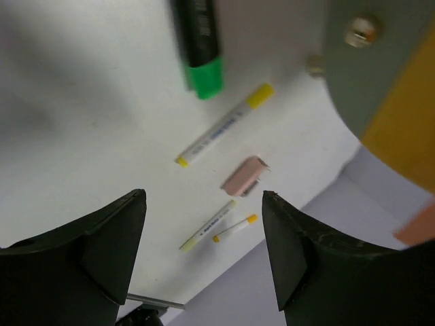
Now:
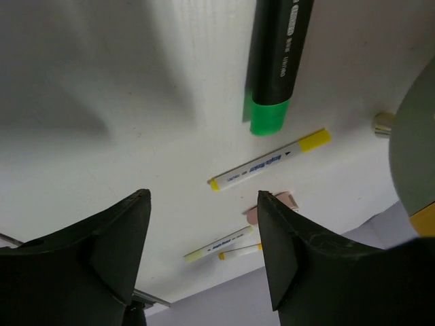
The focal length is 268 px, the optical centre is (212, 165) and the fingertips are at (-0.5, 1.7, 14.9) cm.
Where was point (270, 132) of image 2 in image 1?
[214, 92]
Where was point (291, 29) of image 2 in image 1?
out of view
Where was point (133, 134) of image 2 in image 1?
[87, 123]
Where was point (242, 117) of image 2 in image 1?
[186, 85]
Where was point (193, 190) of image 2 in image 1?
[165, 172]
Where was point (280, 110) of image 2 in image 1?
[215, 68]
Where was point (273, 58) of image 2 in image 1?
[193, 18]
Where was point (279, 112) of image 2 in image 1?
[215, 71]
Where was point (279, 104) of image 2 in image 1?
[210, 62]
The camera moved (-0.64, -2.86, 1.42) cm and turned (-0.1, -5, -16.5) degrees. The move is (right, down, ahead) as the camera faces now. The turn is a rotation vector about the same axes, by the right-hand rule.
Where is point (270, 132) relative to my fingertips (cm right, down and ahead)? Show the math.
Same point in image 1: (214, 92)
Lens distortion: small
Corrected for the turn = (214, 92) rotated by (0.1, 5, 16.5) degrees = (258, 98)
Disparity in y = 98 − 132 = -34 px
Pixels from centre = 98 − 165 = -67 px
Depth = (focal length × move down − pixels from centre × move ahead) / disparity = (268 × (-2.86) − (-67) × 1.42) / (-34) = (-766.48 − (-95.14)) / (-34) = -671.34 / (-34) = 19.7 cm
Right of the camera = (x − centre x) × depth / focal length = (270 − 212) × 19.7 / 268 = 4.3 cm
Down from the camera = (y − centre y) × depth / focal length = (132 − 165) × 19.7 / 268 = -2.4 cm
From the fingertips = (right, down, depth) − fingertips = (4.3, -2.4, 19.7) − (-0.5, 1.7, 14.9) = (4.8, -4.1, 4.8) cm
If I closed now, would that point be between the fingertips? no
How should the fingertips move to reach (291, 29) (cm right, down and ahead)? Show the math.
Same point in image 1: out of view, so can't triangulate
Estimated depth ≈ 13.2 cm
Right of the camera = (x − centre x) × depth / focal length = (291 − 212) × 13.2 / 268 = 3.9 cm
Down from the camera = (y − centre y) × depth / focal length = (29 − 165) × 13.2 / 268 = -6.7 cm
From the fingertips = (right, down, depth) − fingertips = (3.9, -6.7, 13.2) − (-0.5, 1.7, 14.9) = (4.4, -8.4, -1.7) cm
If I closed now, would that point be between the fingertips? no
